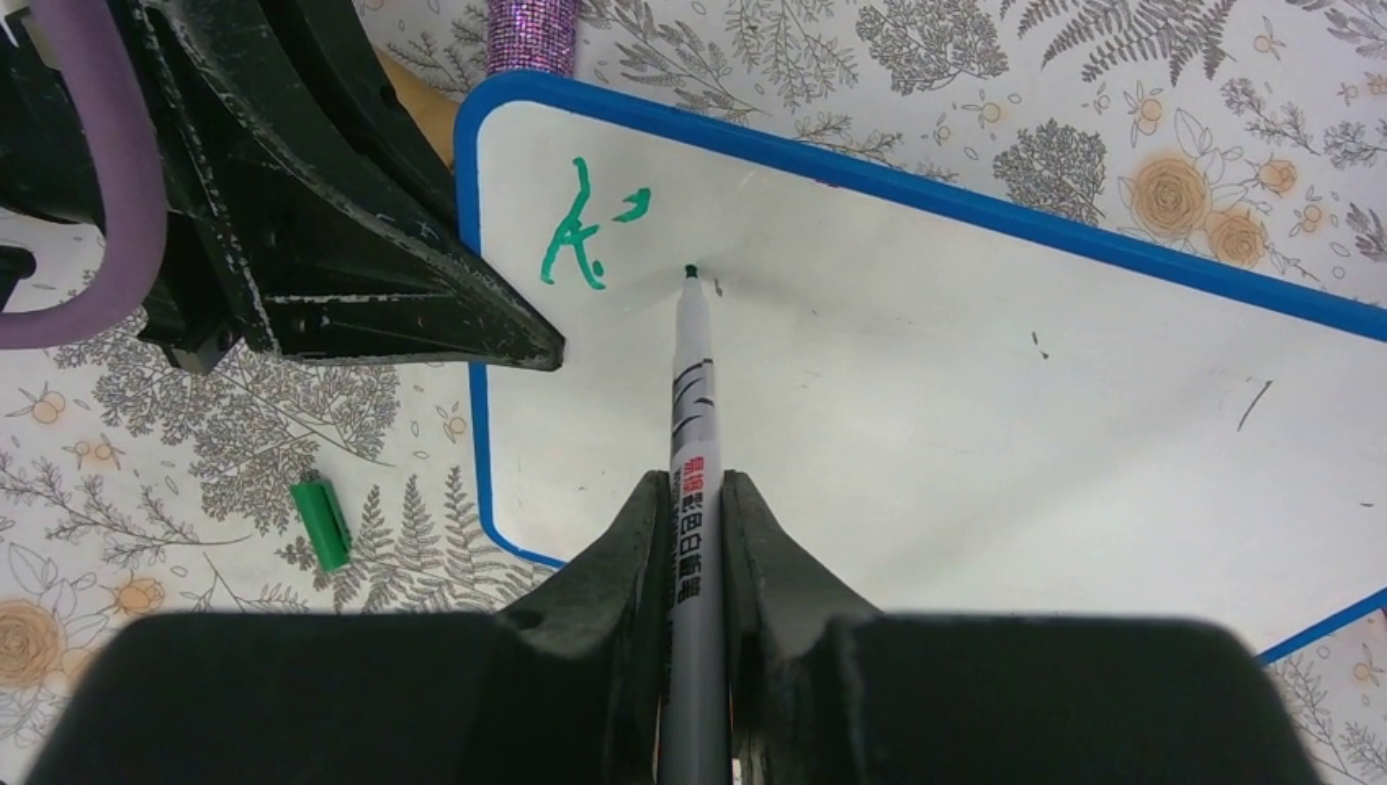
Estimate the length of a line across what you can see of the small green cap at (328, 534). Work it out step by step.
Real size ≈ 4.0 cm
Endpoints: (308, 483), (341, 564)
Size in the image = √((341 − 308)² + (564 − 483)²) = 87 px
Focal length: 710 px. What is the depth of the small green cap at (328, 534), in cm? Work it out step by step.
Depth = focal length × real size ÷ size in the image = 710 × 4.0 ÷ 87 = 32.6 cm
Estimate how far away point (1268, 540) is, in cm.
21.3
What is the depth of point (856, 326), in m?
0.19
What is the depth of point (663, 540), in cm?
10.9
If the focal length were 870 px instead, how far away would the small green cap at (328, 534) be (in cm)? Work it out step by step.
Depth = focal length × real size ÷ size in the image = 870 × 4.0 ÷ 87 = 40.0 cm
